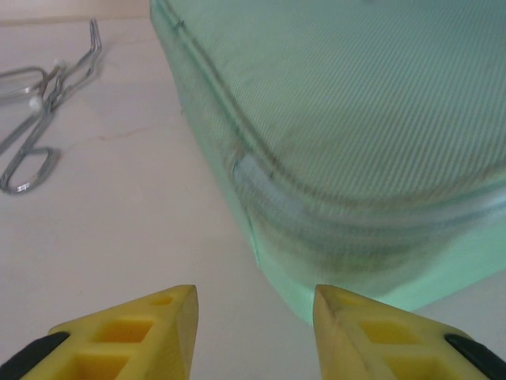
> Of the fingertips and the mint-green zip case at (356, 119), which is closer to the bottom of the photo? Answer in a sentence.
The fingertips are nearer the bottom of the photo than the mint-green zip case at (356, 119).
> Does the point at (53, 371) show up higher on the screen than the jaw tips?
No.
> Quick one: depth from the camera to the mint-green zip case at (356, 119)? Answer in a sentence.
It's 9.8 cm away.
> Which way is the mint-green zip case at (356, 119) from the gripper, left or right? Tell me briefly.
Looks like right.
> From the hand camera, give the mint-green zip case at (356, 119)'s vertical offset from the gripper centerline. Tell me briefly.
A correction of 4.8 cm up.
